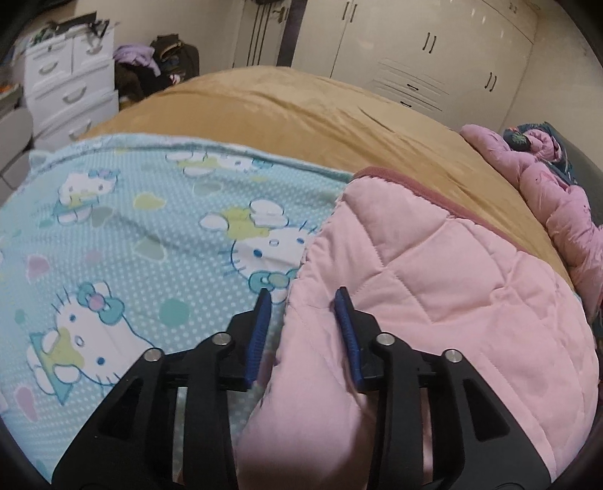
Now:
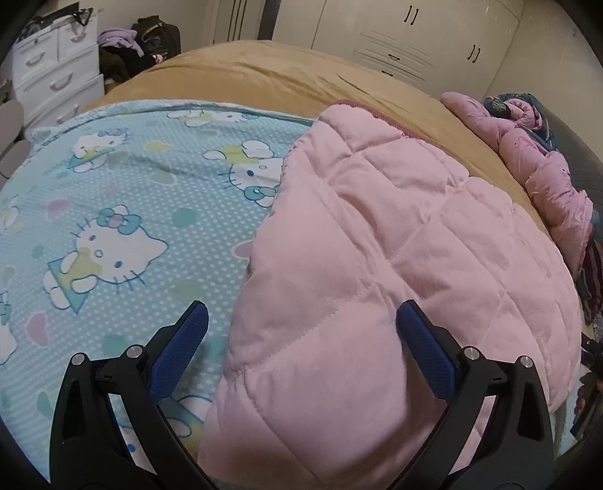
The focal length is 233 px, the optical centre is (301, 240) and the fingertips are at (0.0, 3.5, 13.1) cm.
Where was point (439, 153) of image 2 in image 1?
[489, 238]
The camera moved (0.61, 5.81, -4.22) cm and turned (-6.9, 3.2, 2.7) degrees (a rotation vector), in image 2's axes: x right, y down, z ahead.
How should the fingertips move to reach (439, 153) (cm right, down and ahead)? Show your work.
Same point in image 1: (489, 238)
Lens distortion: too large to triangulate
Depth by eye ≈ 17.7 cm
Right of the camera ≈ 12.8 cm
Down from the camera ≈ -8.1 cm
Offset = (right, down, depth) − fingertips = (12.8, -8.1, 17.7) − (0.0, 3.5, 13.1) = (12.8, -11.6, 4.6) cm
Between the fingers? no
